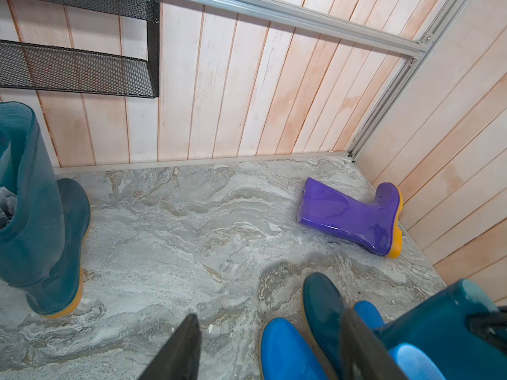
How far is it, along the gripper's heading, from the fingertips to the dark teal boot located at (30,253)?
126 mm along the approach axis.
What's the lateral misalignment of the dark teal boot located at (30,253) relative to the jaws?
Should be 235 mm to the left.
